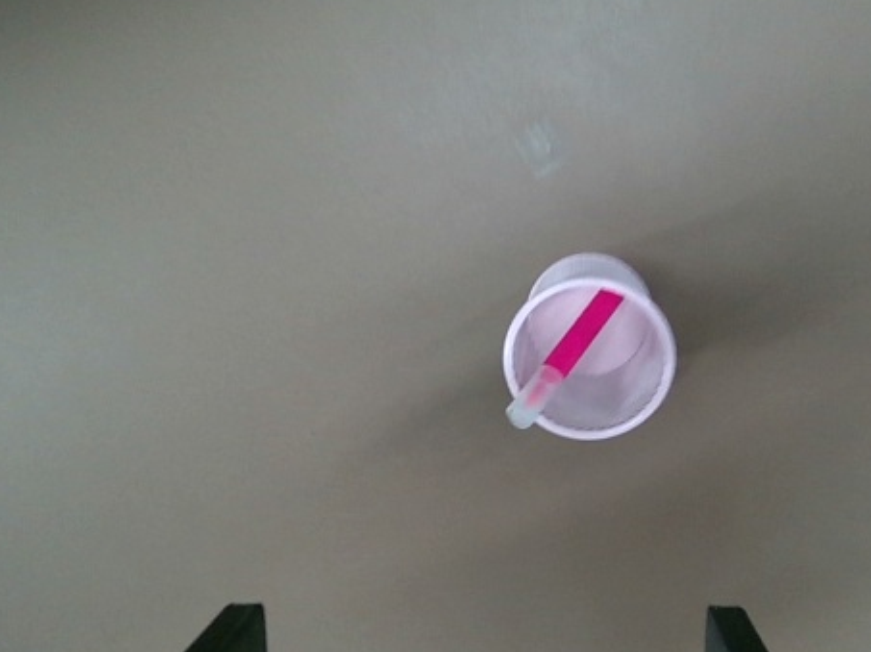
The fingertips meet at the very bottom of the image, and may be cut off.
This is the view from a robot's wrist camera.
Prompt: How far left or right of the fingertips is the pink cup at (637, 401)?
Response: Right 6.6 cm

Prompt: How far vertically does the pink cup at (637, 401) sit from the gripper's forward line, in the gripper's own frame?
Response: Up 0.6 cm

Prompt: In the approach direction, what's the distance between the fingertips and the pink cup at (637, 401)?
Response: Approx. 25.5 cm

